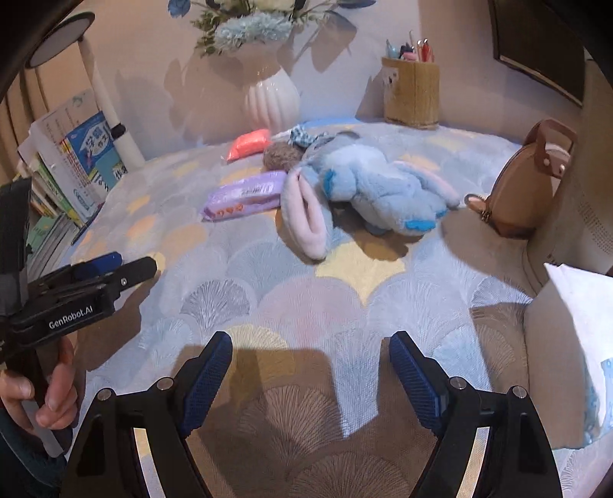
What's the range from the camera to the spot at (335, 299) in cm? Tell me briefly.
14 centimetres from the camera.
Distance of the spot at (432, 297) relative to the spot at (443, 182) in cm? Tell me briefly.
approx 11 centimetres
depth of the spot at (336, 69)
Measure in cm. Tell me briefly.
It's about 29 centimetres away.
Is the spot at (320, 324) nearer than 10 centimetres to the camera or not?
no
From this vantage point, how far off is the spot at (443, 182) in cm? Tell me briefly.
Close to 17 centimetres.
